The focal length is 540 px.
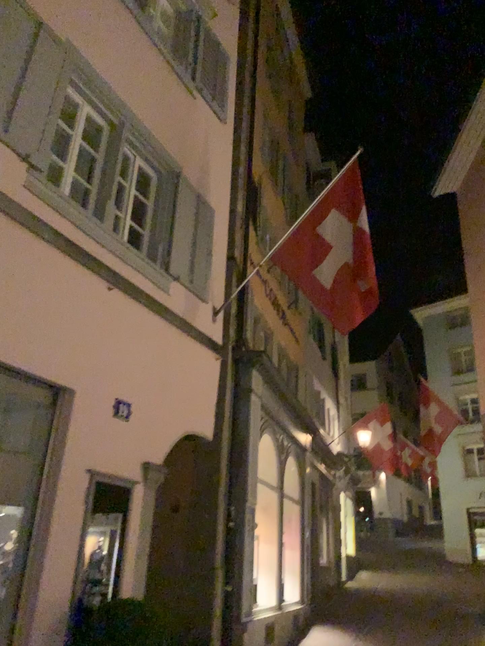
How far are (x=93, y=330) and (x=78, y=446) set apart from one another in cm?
92

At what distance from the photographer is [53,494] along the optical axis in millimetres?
3758

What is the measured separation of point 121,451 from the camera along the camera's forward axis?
4.41 metres

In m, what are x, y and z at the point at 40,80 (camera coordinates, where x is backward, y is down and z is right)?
(-4.15, -1.81, -1.54)

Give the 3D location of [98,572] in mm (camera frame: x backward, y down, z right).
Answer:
(-3980, 1889, -1052)

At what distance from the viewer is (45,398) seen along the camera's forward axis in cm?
411

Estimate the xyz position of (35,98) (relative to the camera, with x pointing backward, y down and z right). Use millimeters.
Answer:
(-4074, -1642, -1552)

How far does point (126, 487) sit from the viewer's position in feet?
14.4

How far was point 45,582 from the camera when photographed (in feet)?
11.6

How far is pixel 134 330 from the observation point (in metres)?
4.81

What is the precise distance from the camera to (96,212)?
15.5ft

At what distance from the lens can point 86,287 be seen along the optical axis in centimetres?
434

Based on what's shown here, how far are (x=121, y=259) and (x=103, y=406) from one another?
1.30 m

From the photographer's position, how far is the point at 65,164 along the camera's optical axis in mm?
4340
